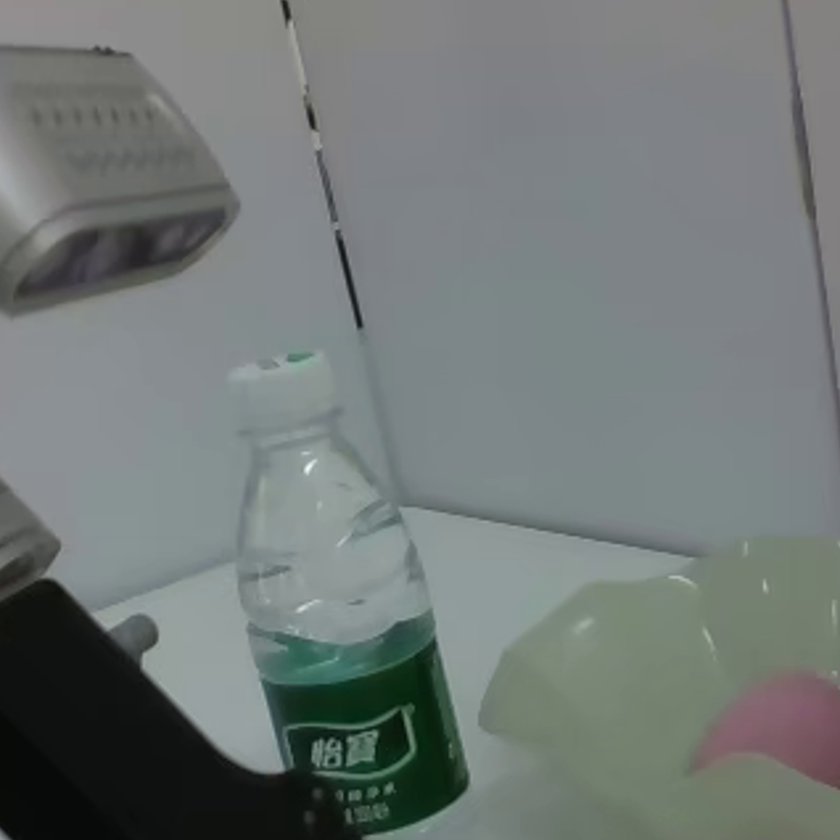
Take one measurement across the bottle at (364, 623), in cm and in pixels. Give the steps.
True size ~ 5.7 cm
Endpoints: (251, 649), (429, 609)
Size in the image = sqrt((429 - 251)**2 + (649 - 609)**2) = 182 px
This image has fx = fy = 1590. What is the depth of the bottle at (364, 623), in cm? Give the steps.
Distance = focal length * true size / size in the image = 1590 * 5.7 / 182 = 49.8 cm
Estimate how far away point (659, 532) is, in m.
0.825
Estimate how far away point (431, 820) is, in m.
0.511
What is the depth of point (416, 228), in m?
0.913
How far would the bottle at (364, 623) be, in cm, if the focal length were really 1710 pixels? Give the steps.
Distance = focal length * true size / size in the image = 1710 * 5.7 / 182 = 53.6 cm
